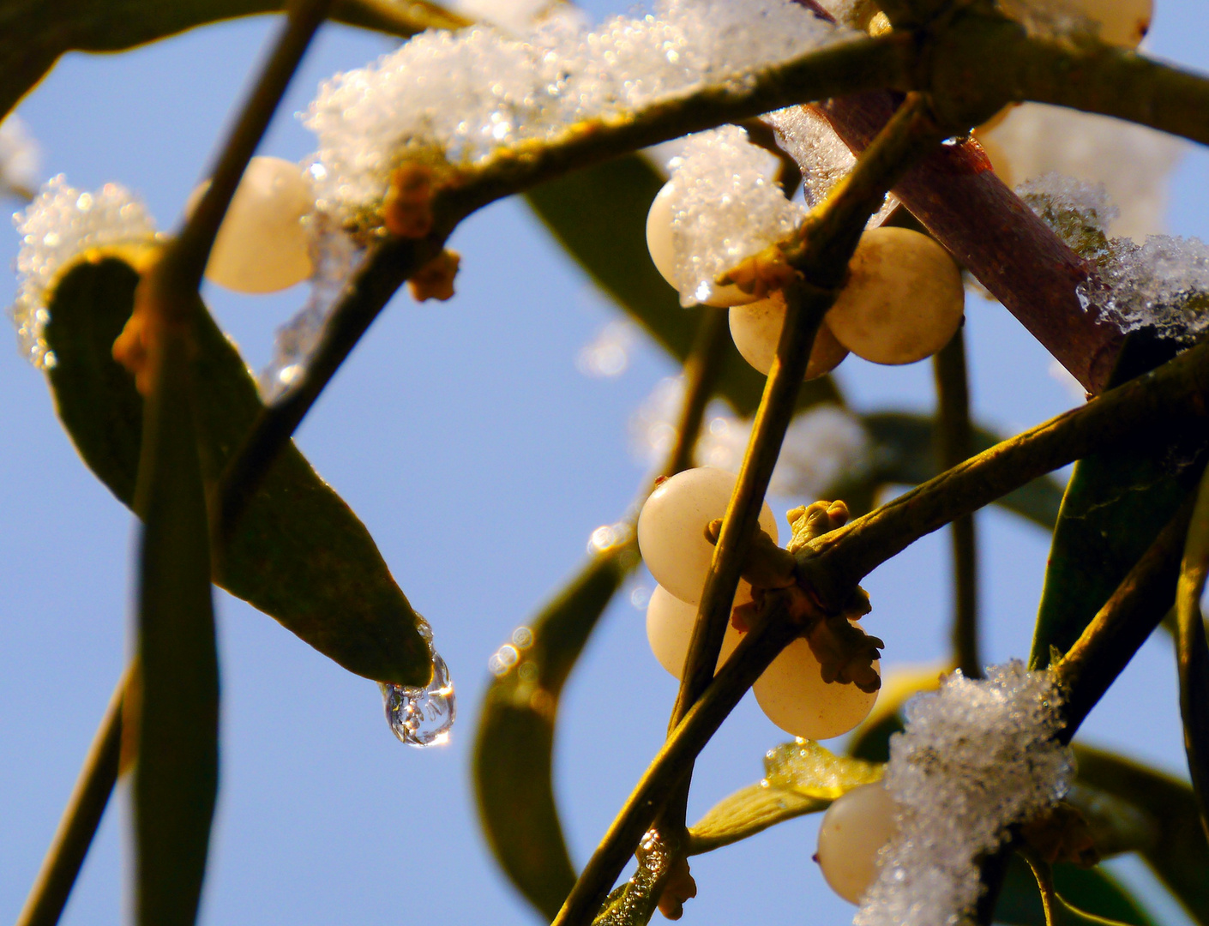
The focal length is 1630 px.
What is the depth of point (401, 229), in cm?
7.7
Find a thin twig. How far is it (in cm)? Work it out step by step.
Pixel: (961, 526)
Endpoints: (954, 335), (969, 676)
Span in pixels = √((969 − 954)² + (676 − 335)²) = 341 px
Physical span ≈ 2.7 cm
Depth = focal length × physical span / span in pixels = 1630 × 2.7 / 341 = 12.9 cm
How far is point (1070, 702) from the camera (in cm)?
8.4
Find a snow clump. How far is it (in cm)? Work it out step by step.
Pixel: (64, 244)
Endpoints: (18, 339), (111, 184)
Span in pixels = √((111 − 18)² + (339 − 184)²) = 181 px
Physical span ≈ 1.0 cm
Depth = focal length × physical span / span in pixels = 1630 × 1.0 / 181 = 9.0 cm
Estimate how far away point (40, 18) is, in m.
0.086
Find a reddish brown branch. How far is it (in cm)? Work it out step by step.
Pixel: (994, 242)
Endpoints: (854, 97), (1112, 365)
Span in pixels = √((1112 − 854)² + (365 − 97)²) = 372 px
Physical span ≈ 2.2 cm
Depth = focal length × physical span / span in pixels = 1630 × 2.2 / 372 = 9.6 cm
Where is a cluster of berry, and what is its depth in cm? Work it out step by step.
Pixel: (863, 313)
Endpoints: (664, 277), (961, 313)
Span in pixels = √((961 − 664)² + (313 − 277)²) = 299 px
Physical span ≈ 1.8 cm
Depth = focal length × physical span / span in pixels = 1630 × 1.8 / 299 = 9.8 cm
